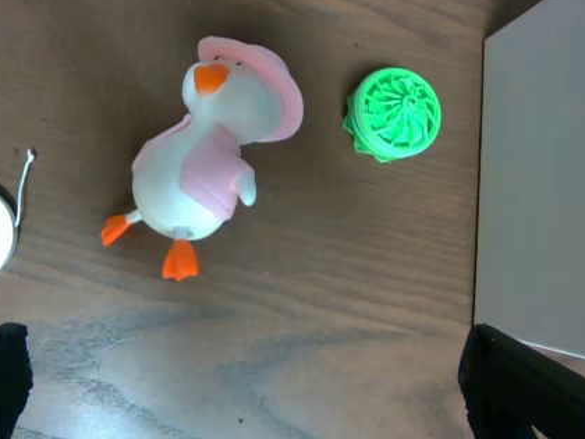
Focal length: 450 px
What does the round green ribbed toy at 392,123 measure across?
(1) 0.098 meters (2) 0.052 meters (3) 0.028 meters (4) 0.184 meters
2
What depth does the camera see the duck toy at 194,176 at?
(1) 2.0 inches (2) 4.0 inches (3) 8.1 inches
3
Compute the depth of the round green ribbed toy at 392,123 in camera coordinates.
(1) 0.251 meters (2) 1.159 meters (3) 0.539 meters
1
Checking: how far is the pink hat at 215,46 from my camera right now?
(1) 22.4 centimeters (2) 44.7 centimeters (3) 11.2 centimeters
1
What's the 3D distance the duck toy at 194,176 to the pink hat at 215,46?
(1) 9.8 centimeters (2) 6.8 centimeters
2
